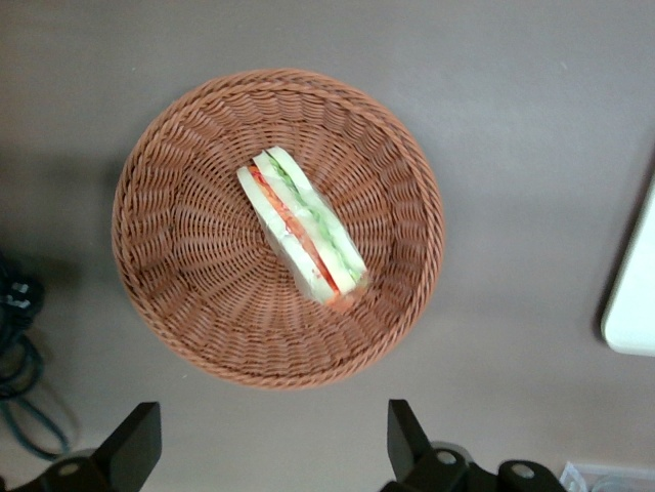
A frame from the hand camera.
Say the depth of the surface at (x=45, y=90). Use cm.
35.4 centimetres

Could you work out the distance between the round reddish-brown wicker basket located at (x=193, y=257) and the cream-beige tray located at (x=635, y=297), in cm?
48.8 centimetres

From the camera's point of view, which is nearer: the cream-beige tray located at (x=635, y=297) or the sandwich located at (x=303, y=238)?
The sandwich

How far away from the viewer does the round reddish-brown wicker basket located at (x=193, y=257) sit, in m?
0.394 metres

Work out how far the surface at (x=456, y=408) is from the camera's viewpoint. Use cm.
48.2 centimetres

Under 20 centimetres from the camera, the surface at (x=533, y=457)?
No

